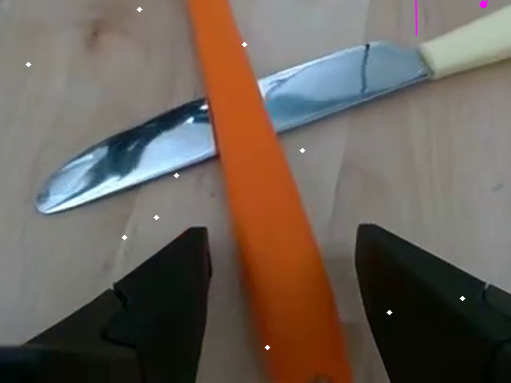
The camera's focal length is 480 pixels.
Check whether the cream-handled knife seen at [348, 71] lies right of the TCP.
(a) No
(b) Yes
(b) Yes

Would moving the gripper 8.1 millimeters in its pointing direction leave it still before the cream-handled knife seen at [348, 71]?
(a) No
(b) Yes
(b) Yes

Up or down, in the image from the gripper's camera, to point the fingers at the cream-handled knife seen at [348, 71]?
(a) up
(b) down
(a) up

